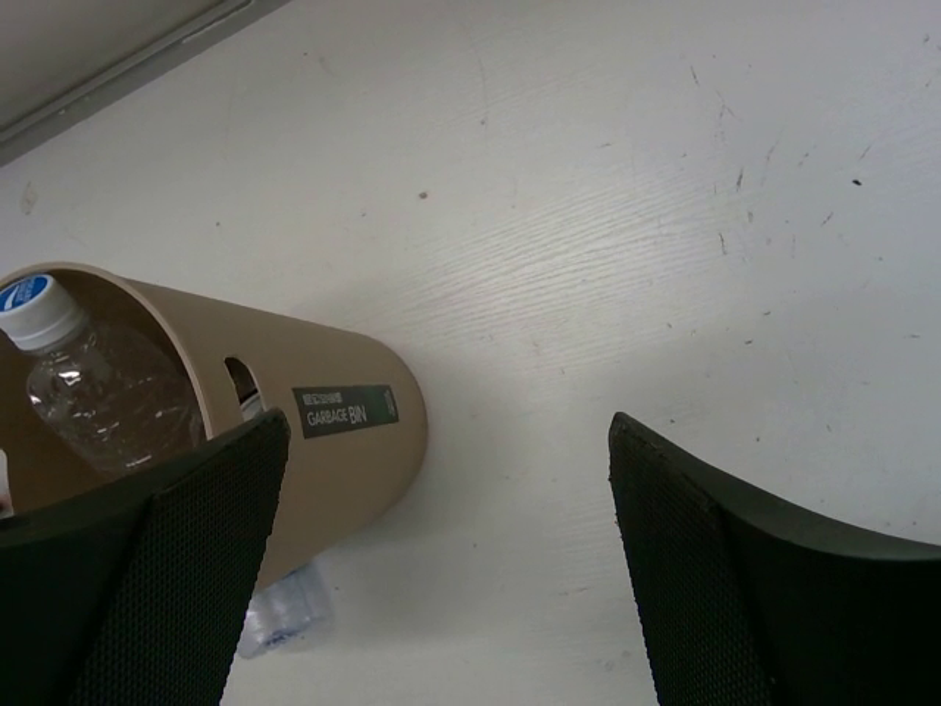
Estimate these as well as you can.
- sideways offset the bin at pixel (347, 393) vs gripper
- 6.8 centimetres left
- sideways offset the cap at pixel (40, 312) vs gripper
- 18.3 centimetres left
- What depth would a depth sensor at the camera report for the bin?
- About 34.4 centimetres
- Report the distance the cap at pixel (40, 312) lies ahead of the fingertips along the gripper's heading.
- About 9.2 centimetres
